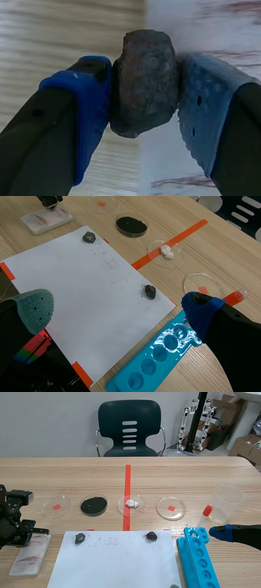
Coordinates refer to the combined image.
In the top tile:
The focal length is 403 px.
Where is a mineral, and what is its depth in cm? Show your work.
Position in the image: (143, 82)
Edges: (114, 82), (178, 85)
Apparent size = √((178 - 114)² + (85 - 82)²) = 64 px
Physical size ≈ 2.0 cm
Depth = focal length · physical size / apparent size = 403 · 2.0 / 64 = 12.6 cm
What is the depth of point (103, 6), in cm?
12.6
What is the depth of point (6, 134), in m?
0.088
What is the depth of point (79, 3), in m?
0.127
